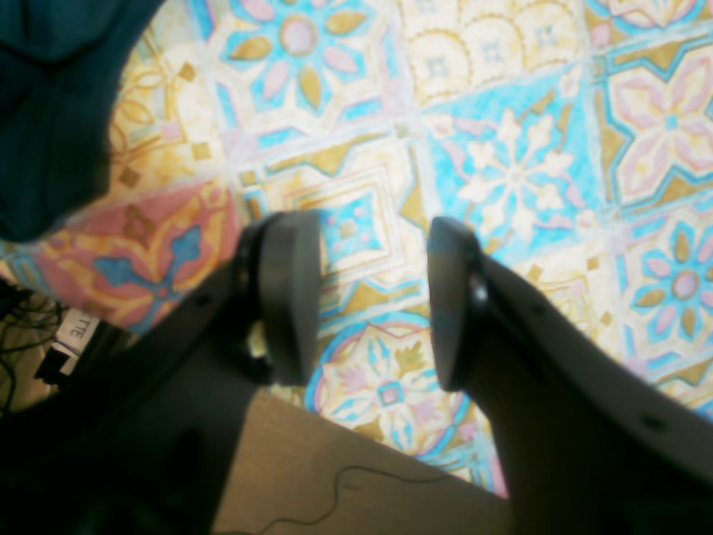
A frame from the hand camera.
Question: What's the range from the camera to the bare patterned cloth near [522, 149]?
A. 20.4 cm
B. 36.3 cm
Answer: A

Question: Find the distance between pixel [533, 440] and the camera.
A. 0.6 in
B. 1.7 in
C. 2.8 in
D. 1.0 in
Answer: C

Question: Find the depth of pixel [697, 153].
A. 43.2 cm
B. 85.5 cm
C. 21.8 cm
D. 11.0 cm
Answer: C

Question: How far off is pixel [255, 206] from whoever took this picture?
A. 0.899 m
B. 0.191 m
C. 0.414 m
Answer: B

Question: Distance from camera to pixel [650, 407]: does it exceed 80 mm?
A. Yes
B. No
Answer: B

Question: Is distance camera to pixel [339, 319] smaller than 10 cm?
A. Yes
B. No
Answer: B

